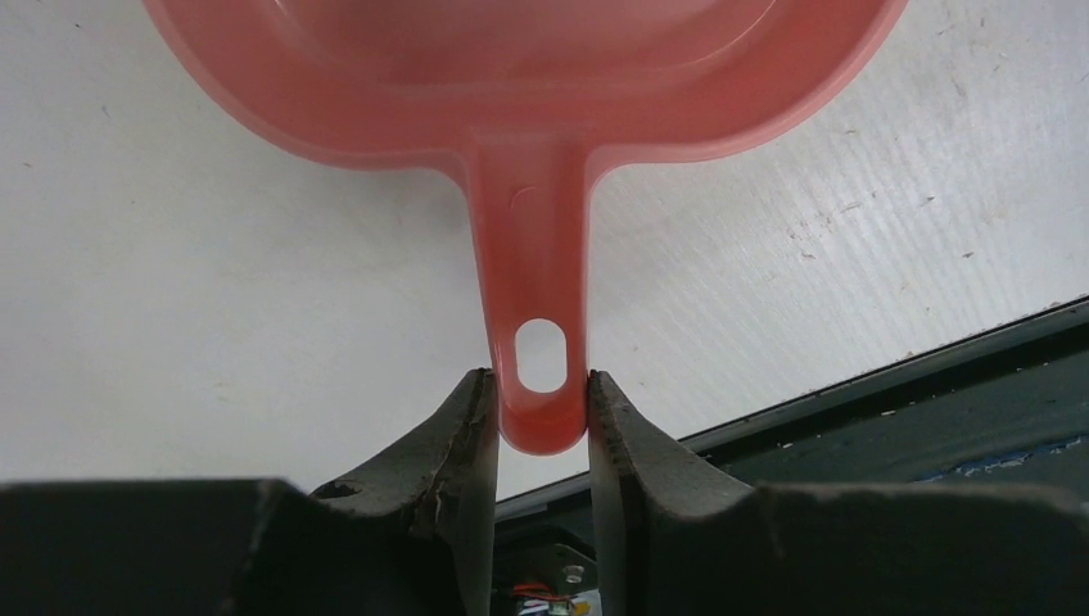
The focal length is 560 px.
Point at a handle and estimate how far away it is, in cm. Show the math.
Location: (527, 170)
Opposite edges: (482, 294), (584, 294)
Span in pixels = 584 - 482 = 102 px
Real span ~ 2.3 cm
Depth = focal length * real span / span in pixels = 560 * 2.3 / 102 = 12.6 cm
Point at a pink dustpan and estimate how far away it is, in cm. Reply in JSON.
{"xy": [511, 93], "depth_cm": 13.4}
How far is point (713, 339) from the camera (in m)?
0.20
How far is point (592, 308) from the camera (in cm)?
19.4
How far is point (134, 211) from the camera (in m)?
0.17
